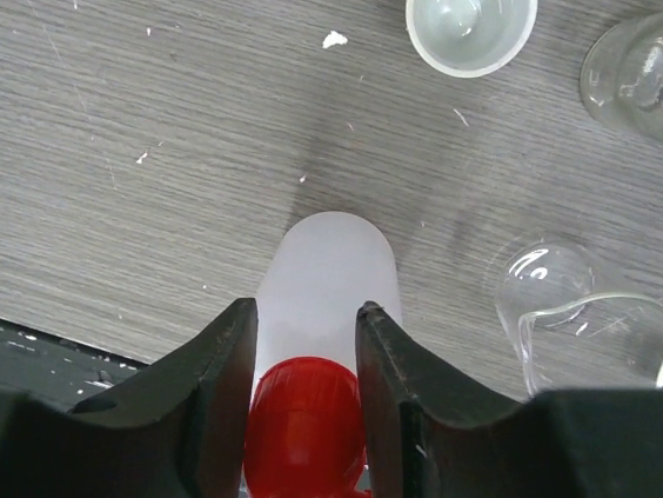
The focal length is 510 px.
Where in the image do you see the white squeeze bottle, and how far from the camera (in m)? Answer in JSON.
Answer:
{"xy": [327, 272], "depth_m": 0.184}

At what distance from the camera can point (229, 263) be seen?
0.849ft

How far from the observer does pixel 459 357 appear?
26.8cm

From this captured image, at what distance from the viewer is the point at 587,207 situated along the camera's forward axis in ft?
0.776

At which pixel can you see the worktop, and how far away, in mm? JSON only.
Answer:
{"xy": [55, 101], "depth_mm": 236}

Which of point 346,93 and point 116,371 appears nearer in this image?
point 346,93

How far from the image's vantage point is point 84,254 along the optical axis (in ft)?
0.864

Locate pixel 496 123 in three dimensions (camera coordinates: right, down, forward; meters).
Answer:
(0.073, -0.056, 0.227)

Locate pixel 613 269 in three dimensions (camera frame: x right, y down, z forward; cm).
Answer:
(13.3, 0.9, 24.4)

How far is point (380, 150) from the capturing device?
0.768ft

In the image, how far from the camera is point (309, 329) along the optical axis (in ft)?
0.492

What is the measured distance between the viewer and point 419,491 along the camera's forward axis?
66 mm

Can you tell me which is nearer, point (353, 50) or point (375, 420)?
point (375, 420)

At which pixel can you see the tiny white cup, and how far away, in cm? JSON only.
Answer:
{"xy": [471, 13], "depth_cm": 20.7}

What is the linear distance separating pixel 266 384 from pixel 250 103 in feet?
0.490

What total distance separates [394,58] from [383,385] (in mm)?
167

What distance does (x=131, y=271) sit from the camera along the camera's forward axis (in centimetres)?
26.5

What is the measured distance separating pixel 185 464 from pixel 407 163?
189 millimetres

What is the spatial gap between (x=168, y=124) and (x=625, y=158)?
0.682 feet

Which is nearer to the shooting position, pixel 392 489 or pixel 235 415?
pixel 392 489
